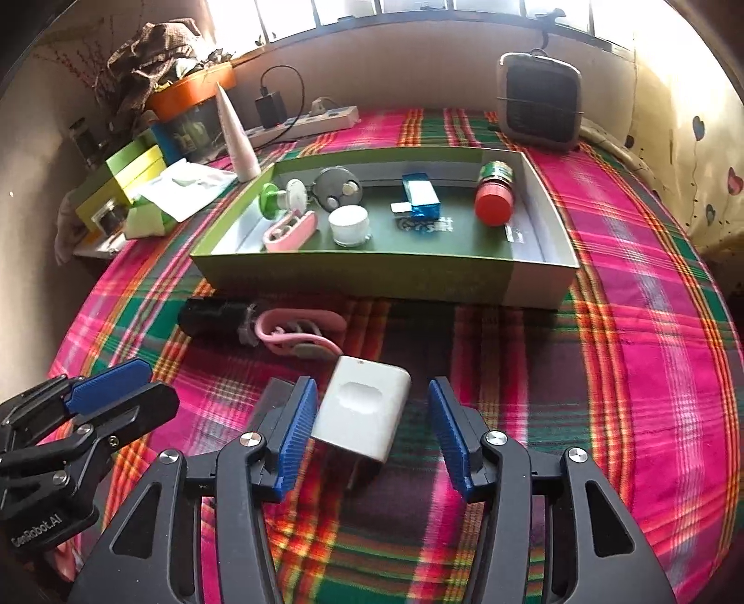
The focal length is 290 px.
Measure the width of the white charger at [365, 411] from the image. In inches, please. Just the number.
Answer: 1.3
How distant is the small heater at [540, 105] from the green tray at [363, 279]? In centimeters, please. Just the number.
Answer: 33.7
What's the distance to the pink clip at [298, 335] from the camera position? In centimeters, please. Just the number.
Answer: 14.0
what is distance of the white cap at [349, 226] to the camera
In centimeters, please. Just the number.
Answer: 18.4
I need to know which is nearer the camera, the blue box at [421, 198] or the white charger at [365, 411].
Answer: white charger
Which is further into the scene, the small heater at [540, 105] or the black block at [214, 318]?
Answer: small heater
